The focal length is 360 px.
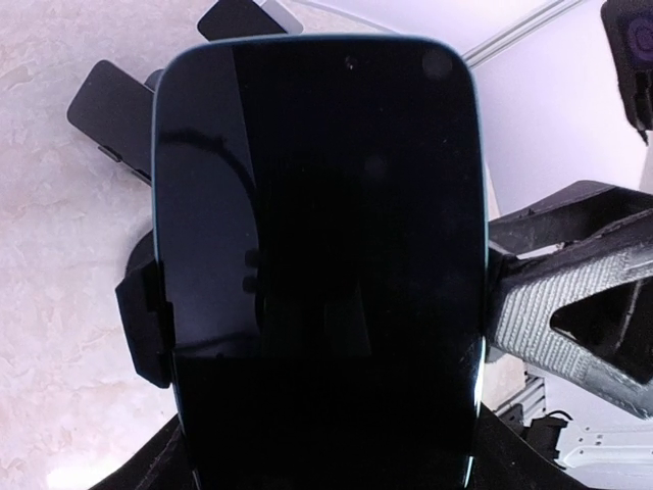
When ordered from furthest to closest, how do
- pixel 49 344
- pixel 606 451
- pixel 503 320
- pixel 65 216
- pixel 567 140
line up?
pixel 567 140 → pixel 606 451 → pixel 65 216 → pixel 49 344 → pixel 503 320

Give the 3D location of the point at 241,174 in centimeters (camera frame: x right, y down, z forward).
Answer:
(-1.8, -1.5, 7.3)

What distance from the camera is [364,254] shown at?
73mm

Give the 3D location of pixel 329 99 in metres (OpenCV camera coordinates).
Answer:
(0.000, -0.030, 0.071)

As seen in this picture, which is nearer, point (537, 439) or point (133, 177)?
point (133, 177)

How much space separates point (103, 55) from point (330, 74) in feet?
1.30

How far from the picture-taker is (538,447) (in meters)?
0.42

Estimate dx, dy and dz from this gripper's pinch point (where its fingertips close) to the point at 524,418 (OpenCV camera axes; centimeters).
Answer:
(39.1, 29.1, 49.2)

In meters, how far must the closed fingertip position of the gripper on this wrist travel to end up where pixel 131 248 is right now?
0.28

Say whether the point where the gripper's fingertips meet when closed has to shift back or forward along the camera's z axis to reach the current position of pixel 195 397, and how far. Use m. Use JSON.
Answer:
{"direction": "back", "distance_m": 0.020}

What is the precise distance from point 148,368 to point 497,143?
800 millimetres

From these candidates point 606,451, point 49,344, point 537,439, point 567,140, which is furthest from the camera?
point 567,140

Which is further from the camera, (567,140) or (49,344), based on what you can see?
(567,140)

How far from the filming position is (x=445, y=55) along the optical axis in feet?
0.23

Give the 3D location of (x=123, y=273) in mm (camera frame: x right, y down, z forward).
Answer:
(-188, 25, 297)

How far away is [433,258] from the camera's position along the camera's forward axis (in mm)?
73

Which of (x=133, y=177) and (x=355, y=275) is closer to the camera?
(x=355, y=275)

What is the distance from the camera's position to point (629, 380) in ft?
0.22

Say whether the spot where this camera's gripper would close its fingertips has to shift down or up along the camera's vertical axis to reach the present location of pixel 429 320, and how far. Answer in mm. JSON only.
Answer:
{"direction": "up", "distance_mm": 35}

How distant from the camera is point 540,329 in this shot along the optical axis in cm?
6.6

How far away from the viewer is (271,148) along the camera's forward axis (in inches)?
2.85

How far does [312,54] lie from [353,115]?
1.7cm

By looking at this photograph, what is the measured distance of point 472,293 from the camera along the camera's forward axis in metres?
0.07

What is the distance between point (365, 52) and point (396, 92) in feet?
0.04

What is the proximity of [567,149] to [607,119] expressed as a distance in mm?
104

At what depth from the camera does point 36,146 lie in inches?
10.45

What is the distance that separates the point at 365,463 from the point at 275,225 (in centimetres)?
6.0
